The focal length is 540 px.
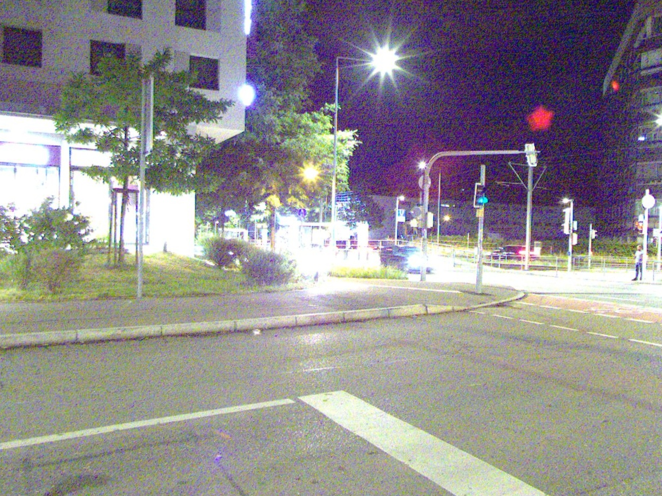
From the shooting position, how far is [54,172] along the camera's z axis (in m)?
19.1

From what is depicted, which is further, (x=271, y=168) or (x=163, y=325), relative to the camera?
(x=271, y=168)

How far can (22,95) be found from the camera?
18294 millimetres

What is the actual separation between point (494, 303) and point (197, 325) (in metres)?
7.37

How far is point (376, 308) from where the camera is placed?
9.87 metres

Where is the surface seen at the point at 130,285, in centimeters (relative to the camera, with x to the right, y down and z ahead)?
(-382, 68, 1013)

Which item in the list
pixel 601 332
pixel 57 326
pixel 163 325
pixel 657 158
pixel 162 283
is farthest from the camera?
pixel 657 158

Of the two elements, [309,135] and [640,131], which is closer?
[309,135]

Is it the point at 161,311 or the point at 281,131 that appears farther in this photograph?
the point at 281,131

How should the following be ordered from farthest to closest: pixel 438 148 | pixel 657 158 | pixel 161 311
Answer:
pixel 657 158
pixel 438 148
pixel 161 311

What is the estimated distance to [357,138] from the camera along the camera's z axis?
1381 inches

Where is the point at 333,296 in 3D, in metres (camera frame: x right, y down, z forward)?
(0.03, 0.90, 10.43)

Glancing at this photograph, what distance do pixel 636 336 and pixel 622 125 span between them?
220 feet

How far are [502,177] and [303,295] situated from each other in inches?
1215

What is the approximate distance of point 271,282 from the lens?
11688 millimetres

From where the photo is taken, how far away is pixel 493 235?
7253 cm

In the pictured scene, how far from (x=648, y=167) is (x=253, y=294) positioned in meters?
61.1

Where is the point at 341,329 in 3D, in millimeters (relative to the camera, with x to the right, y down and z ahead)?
(144, 1175, 8202)

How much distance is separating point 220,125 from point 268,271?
1150cm

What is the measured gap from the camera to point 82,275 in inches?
456

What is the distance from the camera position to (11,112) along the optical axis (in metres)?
15.7

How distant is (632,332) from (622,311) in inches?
119

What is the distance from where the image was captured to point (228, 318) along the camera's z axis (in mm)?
7981
